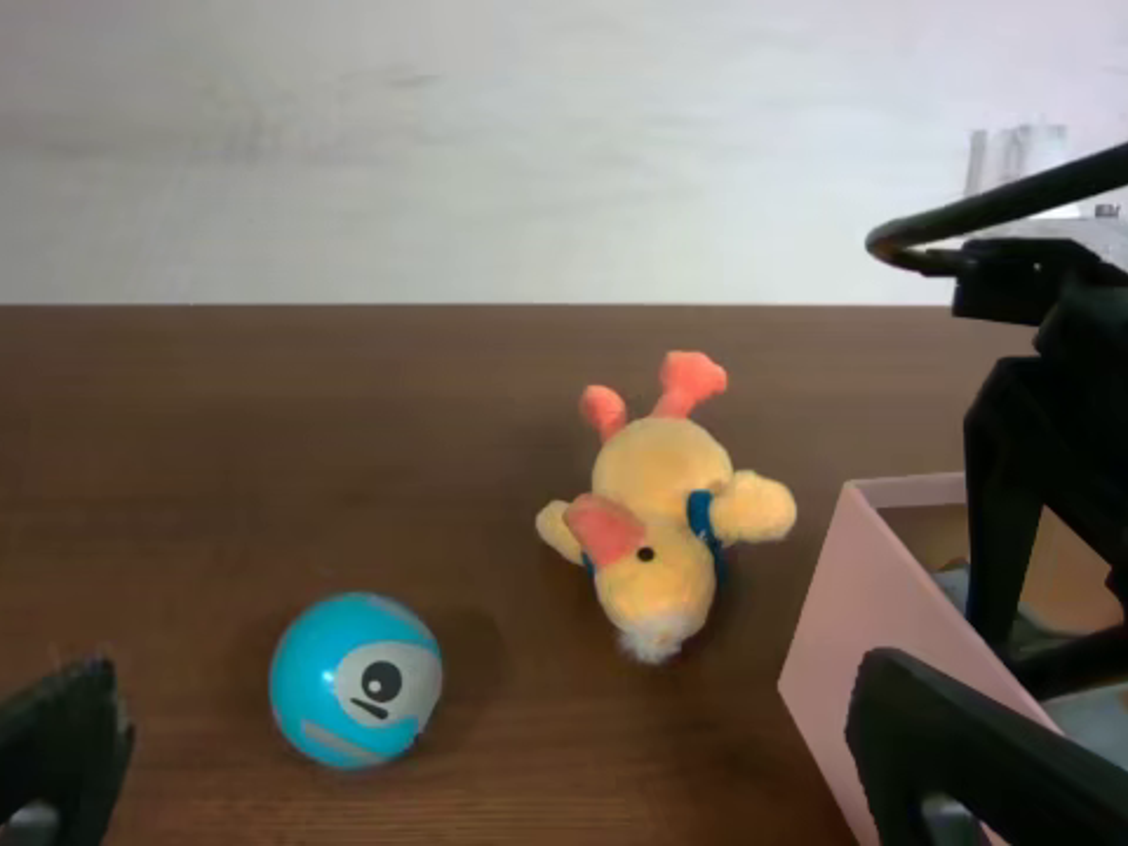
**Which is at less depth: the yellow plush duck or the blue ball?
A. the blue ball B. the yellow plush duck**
A

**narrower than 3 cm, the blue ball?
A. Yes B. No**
B

